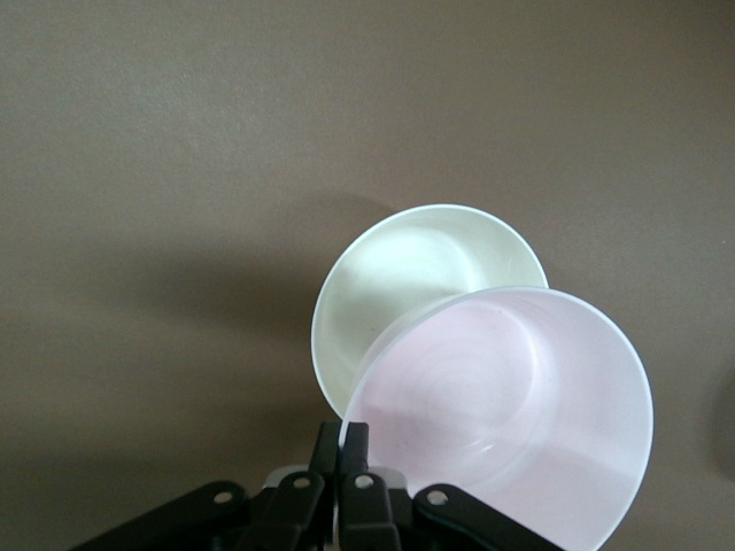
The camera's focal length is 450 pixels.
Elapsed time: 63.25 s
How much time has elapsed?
The elapsed time is 63.25 s.
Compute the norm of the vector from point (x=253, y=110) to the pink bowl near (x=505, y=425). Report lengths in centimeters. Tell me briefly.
The real-world distance between point (x=253, y=110) and the pink bowl near (x=505, y=425) is approximately 18.7 cm.
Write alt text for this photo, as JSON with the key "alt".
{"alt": "A black gripper holding the rim of a pale pink container above a plain brownish surface, with a whitish container partly hidden behind it."}
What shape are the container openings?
The openings are round.
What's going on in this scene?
A black gripper at the bottom of the view is pinching the rim of a pale pink, open container. Behind it is a second, whitish container, partly hidden. The background is a plain brownish surface with soft shadows.
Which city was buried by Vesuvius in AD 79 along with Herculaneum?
Pompeii
